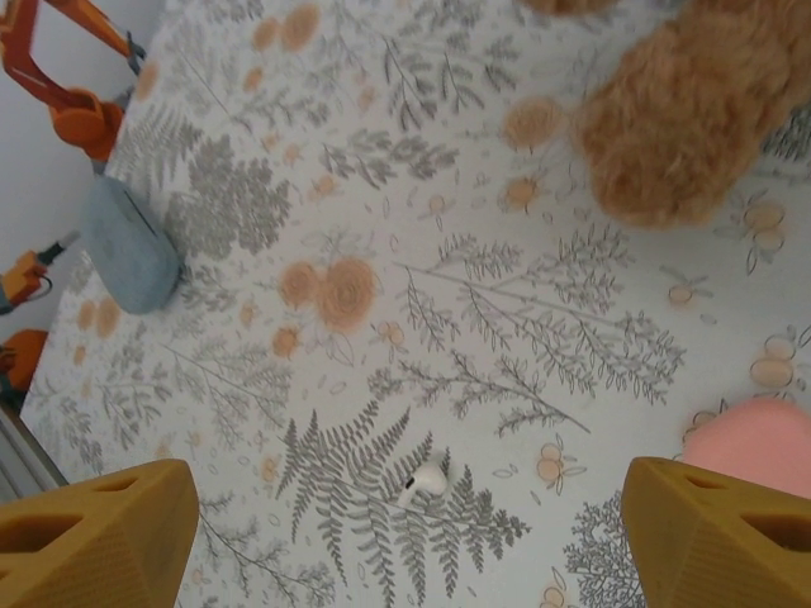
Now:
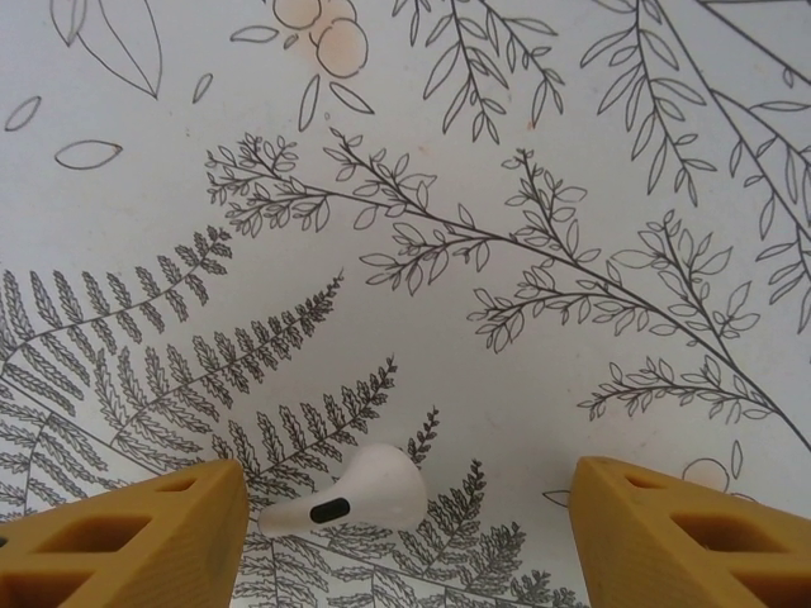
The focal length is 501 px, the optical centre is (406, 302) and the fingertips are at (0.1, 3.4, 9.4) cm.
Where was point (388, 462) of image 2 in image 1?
[429, 466]
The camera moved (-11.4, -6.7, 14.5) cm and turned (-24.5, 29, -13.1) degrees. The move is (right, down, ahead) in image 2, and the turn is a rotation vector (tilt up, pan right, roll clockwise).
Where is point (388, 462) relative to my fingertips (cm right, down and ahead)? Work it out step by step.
Same point in image 1: (429, 466)
Lens distortion: small
Corrected for the turn = (429, 466) rotated by (24.5, -29, 13.1) degrees = (144, 219)
Disparity in x = 144 - 388 = -244 px
Pixels from centre = 144 - 406 = -262 px
Depth = (focal length · move right - pixels from centre · move ahead) / disparity = (501 · (-11.4) - (-262) · 14.5) / (-244) = (-5711.4 - (-3799)) / (-244) = -1912.4 / (-244) = 7.8 cm
Right of the camera = (x - centre x) · depth / focal length = (388 - 406) · 7.8 / 501 = -0.3 cm
Down from the camera = (y - centre y) · depth / focal length = (462 - 302) · 7.8 / 501 = 2.5 cm
From the fingertips = (right, down, depth) - fingertips = (-0.3, 2.5, 7.8) - (0.1, 3.4, 9.4) = (-0.4, -0.9, -1.6) cm
If I closed now, would that point be between the fingertips? maybe
